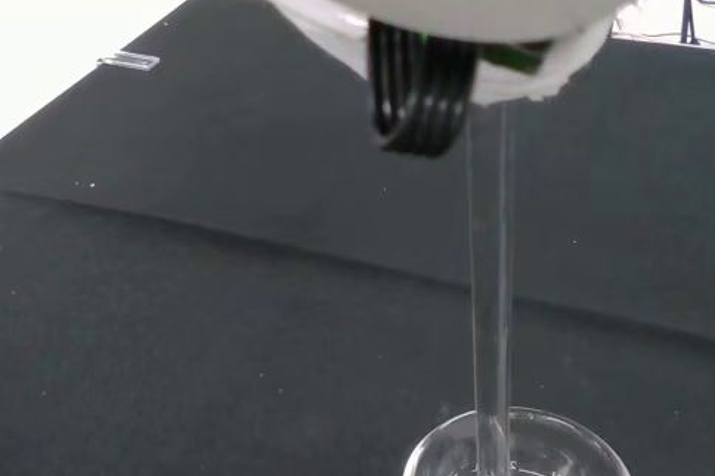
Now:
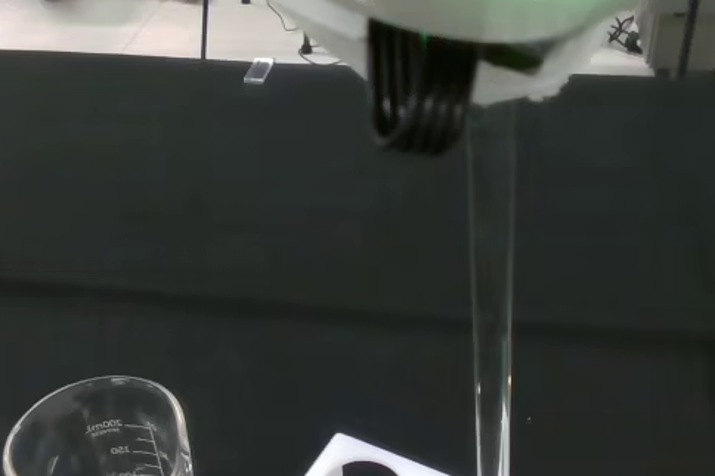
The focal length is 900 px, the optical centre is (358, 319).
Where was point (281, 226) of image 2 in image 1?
[631, 227]
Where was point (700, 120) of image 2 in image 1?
out of view
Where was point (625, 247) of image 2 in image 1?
out of view
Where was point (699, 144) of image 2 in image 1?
out of view
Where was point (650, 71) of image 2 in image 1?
out of view
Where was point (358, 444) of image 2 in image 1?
out of view
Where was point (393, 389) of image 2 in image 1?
out of view
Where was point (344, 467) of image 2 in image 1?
out of view
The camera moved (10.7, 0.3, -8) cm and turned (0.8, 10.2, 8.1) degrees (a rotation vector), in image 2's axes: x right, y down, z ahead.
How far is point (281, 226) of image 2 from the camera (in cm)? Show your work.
Match in image 1: (631, 227)
Lens distortion: small
With the camera's turn undone = (631, 227) rotated by (-0.8, -10.2, -8.1) degrees = (450, 218)
Parallax in x = 450 - 281 = 169 px
Pixels from centre = 450 - 358 = 92 px
Depth = (focal length * move right - pixels from centre * move ahead) / parallax = (900 * 10.7 - 92 * (-8)) / 169 = (9630 - (-736)) / 169 = 10366 / 169 = 61.3 cm
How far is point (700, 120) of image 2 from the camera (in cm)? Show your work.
Match in image 1: out of view, so can't triangulate
Depth ~ 71.5 cm
